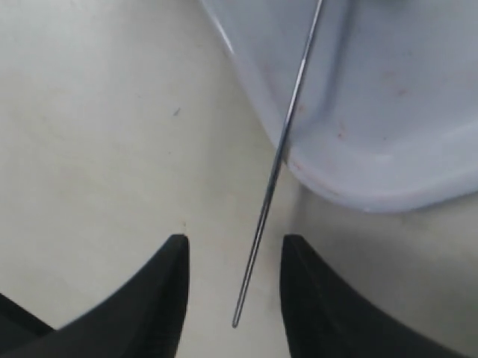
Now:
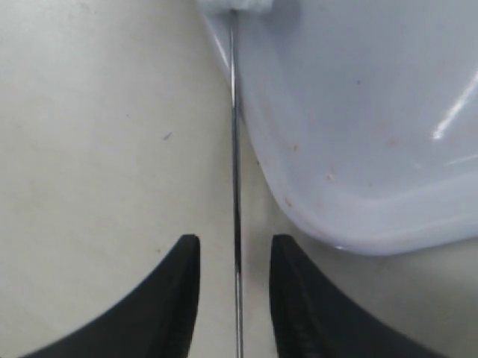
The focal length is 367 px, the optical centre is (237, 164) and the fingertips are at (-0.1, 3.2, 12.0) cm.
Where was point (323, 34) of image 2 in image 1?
out of view
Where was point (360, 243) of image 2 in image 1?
[375, 200]
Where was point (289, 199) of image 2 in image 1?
[297, 162]
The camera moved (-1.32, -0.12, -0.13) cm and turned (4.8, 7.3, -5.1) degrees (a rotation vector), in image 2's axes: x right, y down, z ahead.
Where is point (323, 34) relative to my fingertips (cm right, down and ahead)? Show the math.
Match in image 1: out of view, so can't triangulate
Estimated depth ≈ 11.7 cm
Right of the camera = (x - centre x) * depth / focal length = (323 - 237) * 11.7 / 367 = 2.7 cm
Down from the camera = (y - centre y) * depth / focal length = (34 - 164) * 11.7 / 367 = -4.1 cm
Offset = (right, down, depth) - fingertips = (2.7, -4.1, 11.7) - (-0.1, 3.2, 12.0) = (2.8, -7.3, -0.3) cm
If I closed now, would that point be between the fingertips? no
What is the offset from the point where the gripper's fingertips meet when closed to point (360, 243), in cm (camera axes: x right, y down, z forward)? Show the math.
Match in image 1: (375, 200)
Lens distortion: small
Corrected for the turn = (375, 200) rotated by (-4.8, -7.3, 5.1) degrees = (320, 239)
Shift in x = 320 - 360 = -40 px
Pixels from centre = 320 - 237 = 83 px
Depth = (focal length * move right - pixels from centre * move ahead) / shift = (367 * (-1.32) - 83 * (-0.13)) / (-40) = (-484.44 - (-10.79)) / (-40) = -473.65 / (-40) = 11.8 cm
Right of the camera = (x - centre x) * depth / focal length = (360 - 237) * 11.8 / 367 = 4.0 cm
Down from the camera = (y - centre y) * depth / focal length = (243 - 164) * 11.8 / 367 = 2.5 cm
Offset = (right, down, depth) - fingertips = (4.0, 2.5, 11.8) - (-0.1, 3.2, 12.0) = (4.1, -0.7, -0.2) cm
If I closed now, would that point be between the fingertips? maybe
